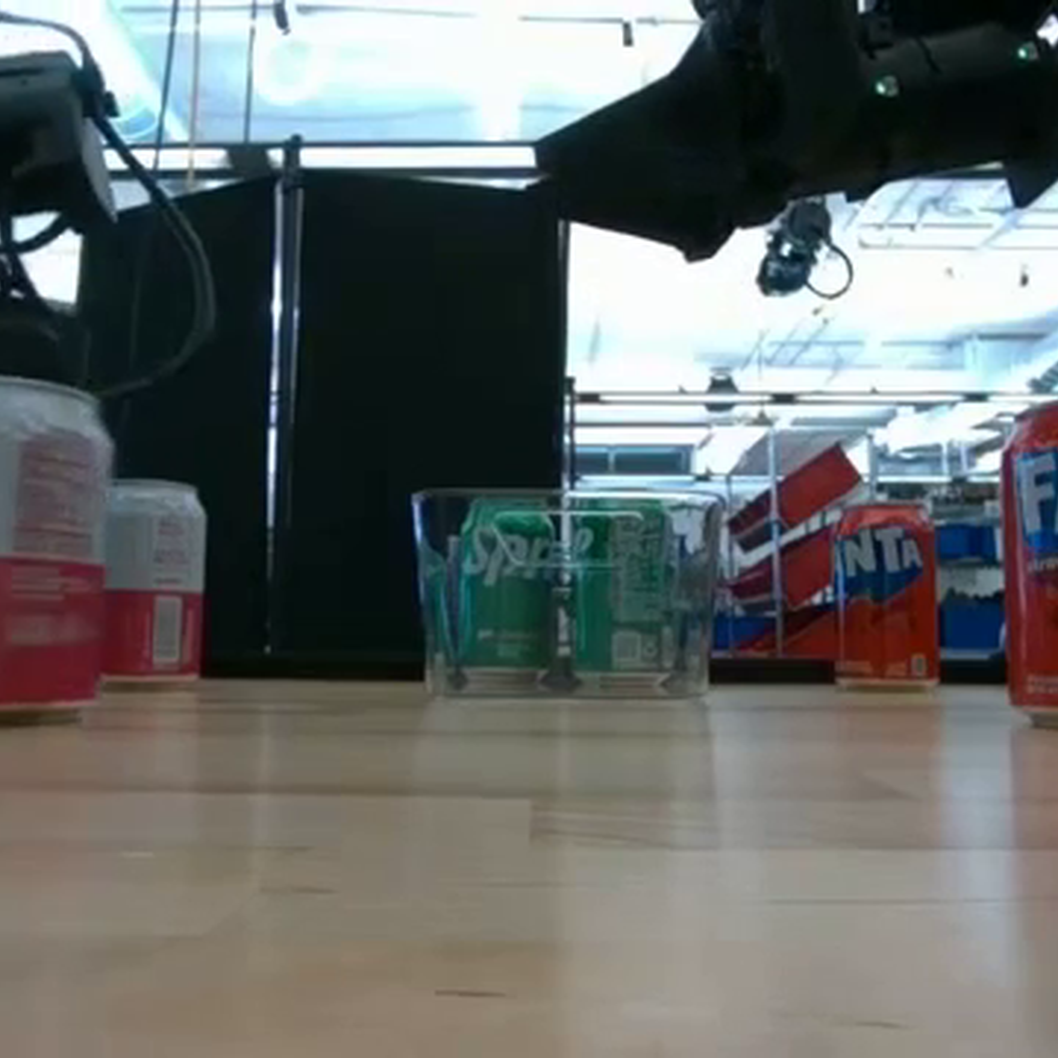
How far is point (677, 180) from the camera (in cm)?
35.6
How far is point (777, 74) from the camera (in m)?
0.305
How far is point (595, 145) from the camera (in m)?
0.361
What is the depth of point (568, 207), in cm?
41.4
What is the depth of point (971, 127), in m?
0.378
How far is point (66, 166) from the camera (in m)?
0.408
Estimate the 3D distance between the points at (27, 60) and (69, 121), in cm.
4.7
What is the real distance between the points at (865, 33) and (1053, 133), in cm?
8.5
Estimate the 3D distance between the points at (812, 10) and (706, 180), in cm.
6.6
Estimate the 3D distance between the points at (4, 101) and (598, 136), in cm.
24.9
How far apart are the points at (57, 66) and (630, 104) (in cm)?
25.7
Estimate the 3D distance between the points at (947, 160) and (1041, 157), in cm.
3.6
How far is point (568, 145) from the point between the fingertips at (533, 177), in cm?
3.1
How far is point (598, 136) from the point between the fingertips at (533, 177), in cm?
4.0
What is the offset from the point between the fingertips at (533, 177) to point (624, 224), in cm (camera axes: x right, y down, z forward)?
4.0, 1.0, 2.8
